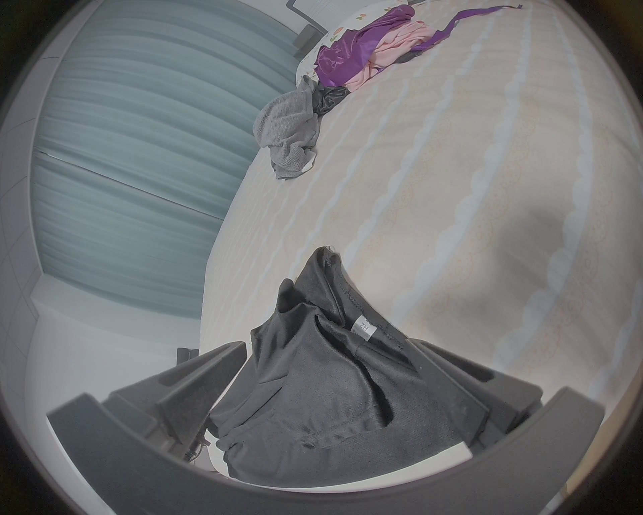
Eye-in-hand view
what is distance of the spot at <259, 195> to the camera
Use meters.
0.541
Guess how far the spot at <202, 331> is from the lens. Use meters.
0.834
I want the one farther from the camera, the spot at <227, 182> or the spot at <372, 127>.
spot at <227, 182>
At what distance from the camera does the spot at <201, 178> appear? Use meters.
1.178
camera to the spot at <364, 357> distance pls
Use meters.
0.118
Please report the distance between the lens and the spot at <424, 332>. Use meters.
0.108
